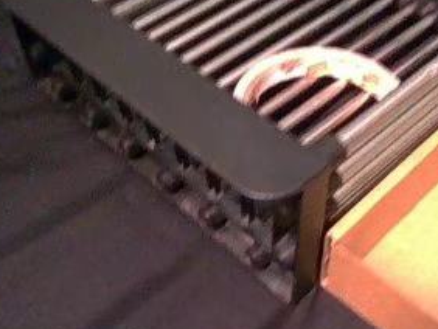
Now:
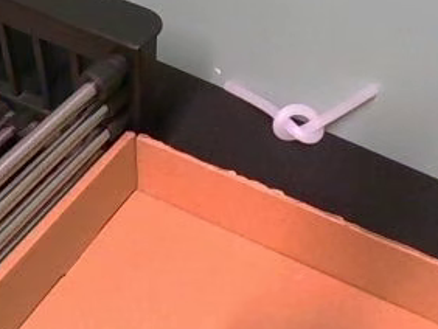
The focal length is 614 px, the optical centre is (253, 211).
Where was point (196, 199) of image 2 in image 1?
out of view
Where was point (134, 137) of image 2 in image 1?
out of view
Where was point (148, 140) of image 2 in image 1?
out of view
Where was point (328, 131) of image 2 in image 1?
out of view
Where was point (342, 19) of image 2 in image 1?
out of view
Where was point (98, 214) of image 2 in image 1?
out of view
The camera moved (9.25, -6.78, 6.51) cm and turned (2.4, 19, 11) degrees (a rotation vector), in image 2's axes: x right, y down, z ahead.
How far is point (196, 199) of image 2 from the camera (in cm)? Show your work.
Same point in image 1: out of view, so can't triangulate
Depth ~ 31.4 cm
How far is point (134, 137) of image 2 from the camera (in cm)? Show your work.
Same point in image 1: out of view, so can't triangulate
Depth ~ 30.4 cm
